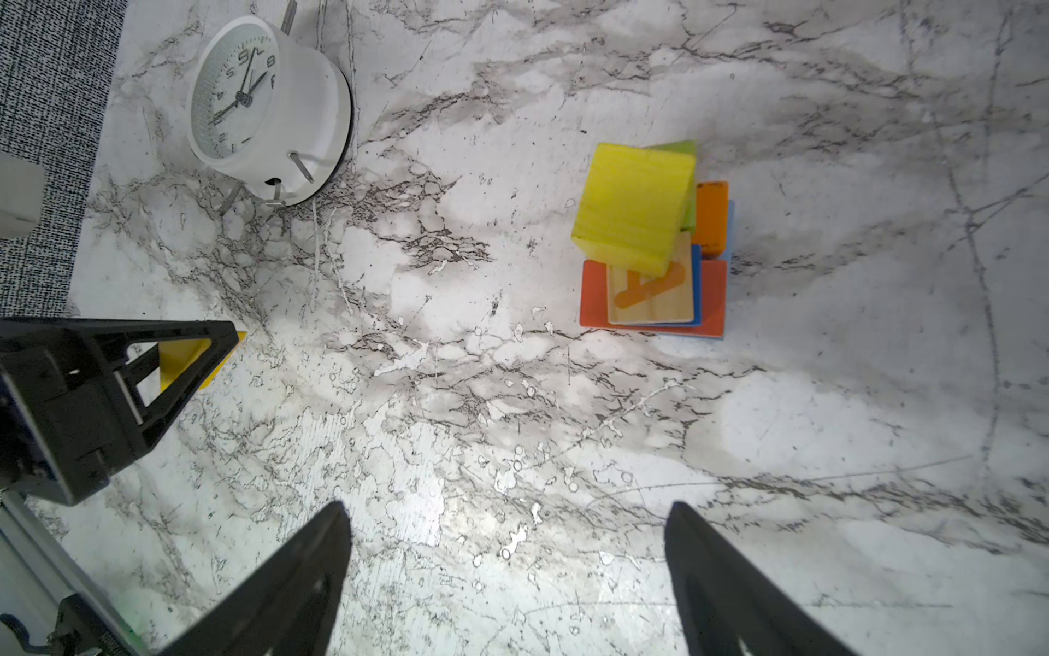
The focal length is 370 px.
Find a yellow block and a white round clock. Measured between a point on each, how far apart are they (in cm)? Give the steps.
Yellow block: at (639, 181), depth ≈ 10.9 cm
White round clock: at (271, 105), depth ≈ 23.3 cm
Difference across the image ≈ 20.9 cm
Depth difference = 23.3 - 10.9 = 12.4 cm
Distance = √(difference across the image² + depth difference²) = √(20.9² + 12.4²) = 24.3 cm
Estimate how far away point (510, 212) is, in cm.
22.3
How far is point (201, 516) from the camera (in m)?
0.315
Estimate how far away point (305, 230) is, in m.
0.291
